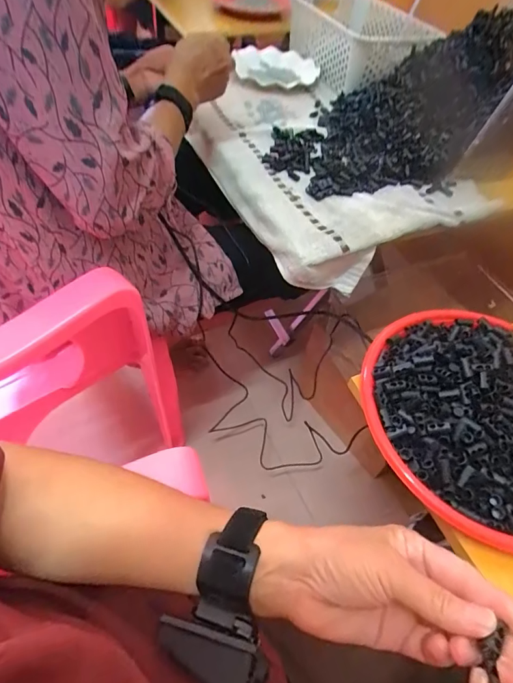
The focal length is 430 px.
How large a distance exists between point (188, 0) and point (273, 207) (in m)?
0.753

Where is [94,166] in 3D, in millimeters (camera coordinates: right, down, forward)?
(-154, -166, 404)

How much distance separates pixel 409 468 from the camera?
1.145ft

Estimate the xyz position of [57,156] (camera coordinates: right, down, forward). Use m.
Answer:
(-0.184, -0.171, 0.393)

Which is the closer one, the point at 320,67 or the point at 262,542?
the point at 262,542

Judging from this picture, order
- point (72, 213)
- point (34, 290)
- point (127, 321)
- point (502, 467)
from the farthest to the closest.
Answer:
1. point (127, 321)
2. point (34, 290)
3. point (72, 213)
4. point (502, 467)

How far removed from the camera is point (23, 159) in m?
0.399

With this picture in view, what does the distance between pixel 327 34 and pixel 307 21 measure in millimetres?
52

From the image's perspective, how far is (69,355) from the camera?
649mm

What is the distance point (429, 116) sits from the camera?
692 millimetres

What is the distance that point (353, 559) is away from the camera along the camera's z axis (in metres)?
0.246

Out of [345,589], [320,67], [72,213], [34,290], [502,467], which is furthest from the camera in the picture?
[320,67]

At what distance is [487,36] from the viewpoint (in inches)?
28.05

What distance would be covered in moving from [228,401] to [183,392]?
10.6 centimetres

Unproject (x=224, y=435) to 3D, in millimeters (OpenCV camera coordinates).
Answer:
(-69, 203, 919)

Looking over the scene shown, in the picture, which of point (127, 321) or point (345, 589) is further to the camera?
point (127, 321)

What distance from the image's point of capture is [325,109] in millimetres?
782

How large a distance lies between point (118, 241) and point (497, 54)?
2.272 ft

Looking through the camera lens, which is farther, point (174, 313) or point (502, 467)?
point (174, 313)

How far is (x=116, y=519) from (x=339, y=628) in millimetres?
152

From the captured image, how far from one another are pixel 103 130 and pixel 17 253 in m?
0.189

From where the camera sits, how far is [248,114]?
76.0cm

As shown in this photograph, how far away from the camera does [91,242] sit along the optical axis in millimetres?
500
